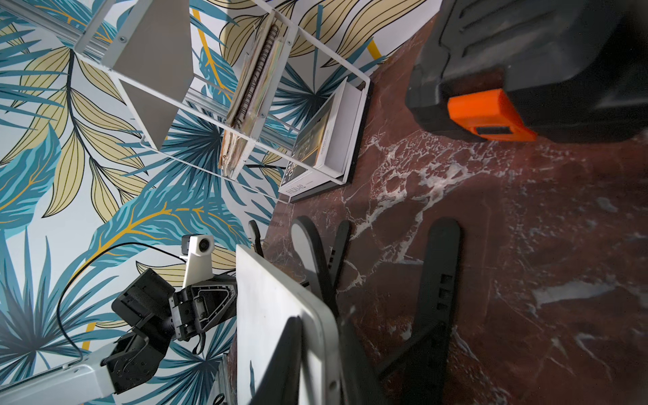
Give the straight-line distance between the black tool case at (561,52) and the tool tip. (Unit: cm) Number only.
15.6

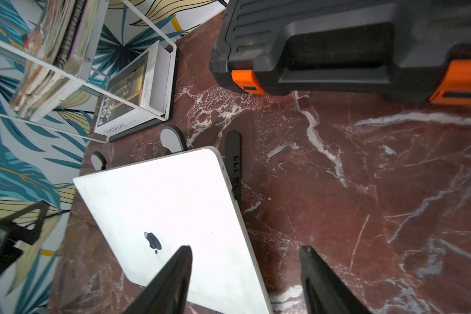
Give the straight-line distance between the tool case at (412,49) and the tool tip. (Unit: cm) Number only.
19.8

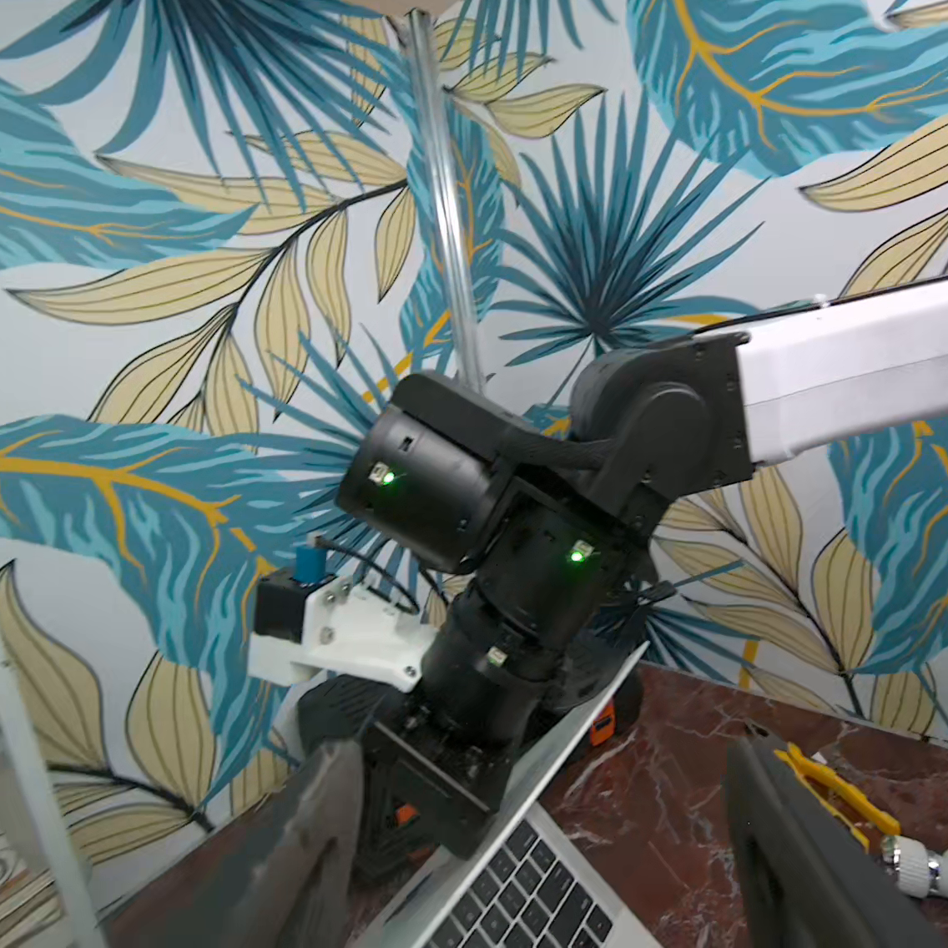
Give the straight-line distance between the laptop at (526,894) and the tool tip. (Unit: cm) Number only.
40.3

